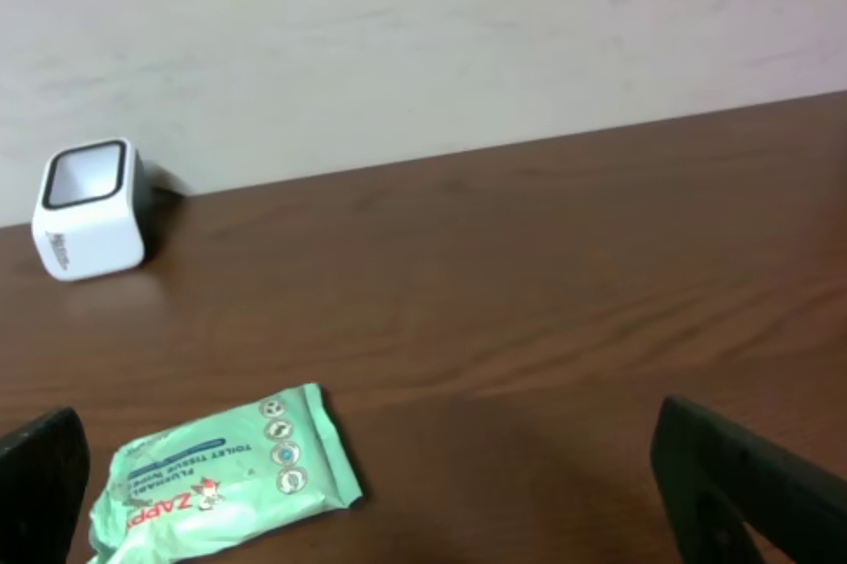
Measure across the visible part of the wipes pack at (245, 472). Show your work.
Physical span ≈ 12.2 cm
Endpoints: (91, 524), (341, 441)
Span in the image = √((341 − 91)² + (524 − 441)²) = 263 px
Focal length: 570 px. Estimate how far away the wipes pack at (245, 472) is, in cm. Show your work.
Distance = focal length × physical span / span in the image = 570 × 12.2 / 263 = 26.4 cm
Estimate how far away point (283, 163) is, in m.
0.60
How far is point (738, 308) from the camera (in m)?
0.34
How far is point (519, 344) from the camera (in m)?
0.34
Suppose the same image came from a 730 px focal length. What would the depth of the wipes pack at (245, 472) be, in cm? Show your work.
Distance = focal length × physical span / span in the image = 730 × 12.2 / 263 = 33.9 cm
